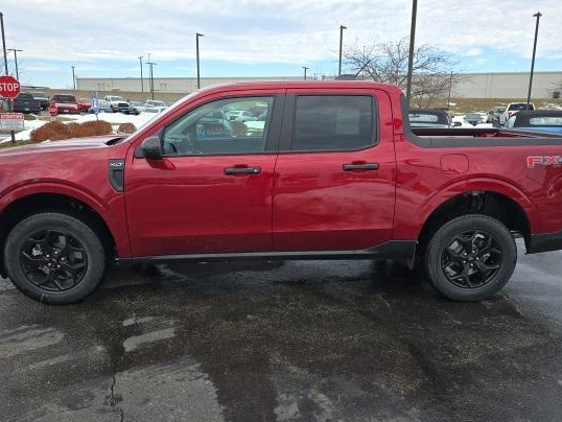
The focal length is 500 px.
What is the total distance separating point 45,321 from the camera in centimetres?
400

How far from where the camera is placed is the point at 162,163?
12.9ft

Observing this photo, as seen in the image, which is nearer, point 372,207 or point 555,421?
point 555,421

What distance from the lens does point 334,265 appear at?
540 cm

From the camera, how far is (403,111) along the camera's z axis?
13.5ft

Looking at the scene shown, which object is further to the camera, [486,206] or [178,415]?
[486,206]

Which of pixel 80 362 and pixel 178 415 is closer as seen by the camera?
pixel 178 415

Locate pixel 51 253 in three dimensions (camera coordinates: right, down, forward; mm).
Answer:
(-1903, 351, 4179)

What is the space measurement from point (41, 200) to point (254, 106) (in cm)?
194

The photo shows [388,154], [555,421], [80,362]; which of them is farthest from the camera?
[388,154]

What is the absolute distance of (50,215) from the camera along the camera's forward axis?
4.09 metres

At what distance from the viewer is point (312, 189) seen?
3989 mm

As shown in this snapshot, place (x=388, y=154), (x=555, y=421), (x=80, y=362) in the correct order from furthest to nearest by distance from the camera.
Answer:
(x=388, y=154), (x=80, y=362), (x=555, y=421)

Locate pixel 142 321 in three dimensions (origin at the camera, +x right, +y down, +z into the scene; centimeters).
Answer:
(-110, 88, 400)

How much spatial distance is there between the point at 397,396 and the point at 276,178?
183cm

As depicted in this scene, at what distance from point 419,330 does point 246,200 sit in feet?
5.53

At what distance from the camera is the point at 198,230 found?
405 cm

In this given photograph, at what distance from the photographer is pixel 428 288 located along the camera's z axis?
15.6ft

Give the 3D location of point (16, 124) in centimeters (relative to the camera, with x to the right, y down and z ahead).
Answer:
(-904, -295, 1714)

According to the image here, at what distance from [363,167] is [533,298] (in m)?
2.07

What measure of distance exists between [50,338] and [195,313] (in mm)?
1083

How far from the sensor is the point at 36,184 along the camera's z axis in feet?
13.0

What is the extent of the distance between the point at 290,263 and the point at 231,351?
204 cm
